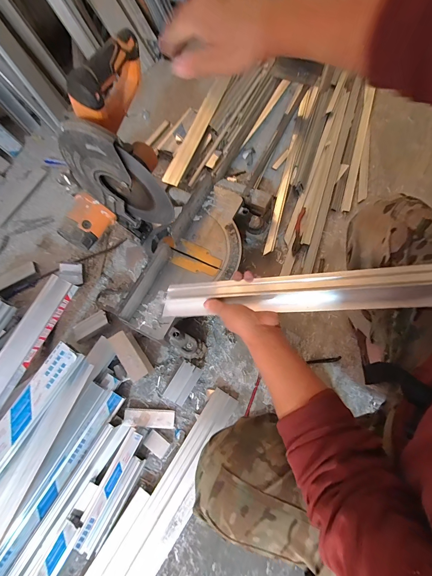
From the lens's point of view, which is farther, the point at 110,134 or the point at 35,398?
the point at 35,398

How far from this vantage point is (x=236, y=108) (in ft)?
3.558

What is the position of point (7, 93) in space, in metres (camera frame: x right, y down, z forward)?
(-0.821, -0.765, 1.075)

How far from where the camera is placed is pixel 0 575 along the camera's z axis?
2.009ft

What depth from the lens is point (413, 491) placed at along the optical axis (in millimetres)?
267

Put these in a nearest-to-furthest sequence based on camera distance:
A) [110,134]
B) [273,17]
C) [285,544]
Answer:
[273,17] < [285,544] < [110,134]

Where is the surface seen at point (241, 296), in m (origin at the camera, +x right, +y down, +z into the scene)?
(0.045, 0.014, 0.479)

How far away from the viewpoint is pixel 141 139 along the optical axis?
1201 mm

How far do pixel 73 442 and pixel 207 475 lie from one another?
21.01 inches

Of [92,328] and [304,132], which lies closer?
[92,328]

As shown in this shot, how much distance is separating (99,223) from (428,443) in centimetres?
72.8

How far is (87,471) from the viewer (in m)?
0.729

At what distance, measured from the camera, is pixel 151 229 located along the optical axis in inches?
31.48

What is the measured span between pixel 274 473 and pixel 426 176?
100.9cm

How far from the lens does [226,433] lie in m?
0.367

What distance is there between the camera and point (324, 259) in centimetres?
86.0

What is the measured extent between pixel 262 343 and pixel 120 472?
1.770ft

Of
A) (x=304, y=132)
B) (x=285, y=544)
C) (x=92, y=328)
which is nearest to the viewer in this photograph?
(x=285, y=544)

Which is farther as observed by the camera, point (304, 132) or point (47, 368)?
point (304, 132)

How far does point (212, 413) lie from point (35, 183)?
1.122 m

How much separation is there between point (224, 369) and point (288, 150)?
835 millimetres

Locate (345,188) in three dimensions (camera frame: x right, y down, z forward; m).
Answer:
(0.451, -0.346, 0.949)

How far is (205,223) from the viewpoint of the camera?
0.803m
